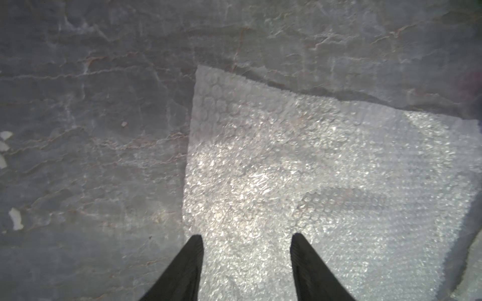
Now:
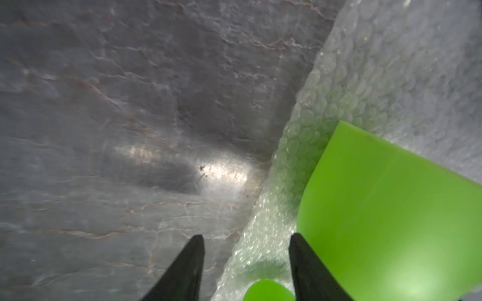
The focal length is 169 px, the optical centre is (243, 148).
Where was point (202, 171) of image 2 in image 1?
[151, 239]
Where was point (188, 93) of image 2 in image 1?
[130, 199]
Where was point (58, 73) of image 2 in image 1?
[65, 211]
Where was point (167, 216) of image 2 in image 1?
[138, 275]
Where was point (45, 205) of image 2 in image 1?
[65, 283]
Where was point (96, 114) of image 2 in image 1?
[85, 224]
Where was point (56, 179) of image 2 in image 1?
[69, 265]
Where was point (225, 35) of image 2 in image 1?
[141, 166]
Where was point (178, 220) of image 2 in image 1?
[146, 277]
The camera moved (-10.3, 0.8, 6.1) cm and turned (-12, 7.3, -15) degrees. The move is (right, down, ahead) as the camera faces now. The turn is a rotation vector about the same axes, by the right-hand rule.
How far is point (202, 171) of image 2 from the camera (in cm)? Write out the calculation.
In image 1: (151, 239)
Lens distortion: small, but non-square pixels can throw off triangulation
Depth by eye ~ 11.0 cm
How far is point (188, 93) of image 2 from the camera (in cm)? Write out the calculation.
In image 1: (130, 199)
Lens distortion: small
Corrected for the turn = (130, 199) rotated by (12, -7.3, 15) degrees = (93, 130)
Disparity in x = 93 - 188 = -95 px
Pixels from centre = 93 - 243 = -150 px
Depth = (focal length * move right - pixels from centre * move ahead) / disparity = (169 * (-10.3) - (-150) * 6.1) / (-95) = (-1740.7 - (-915)) / (-95) = -825.7 / (-95) = 8.7 cm
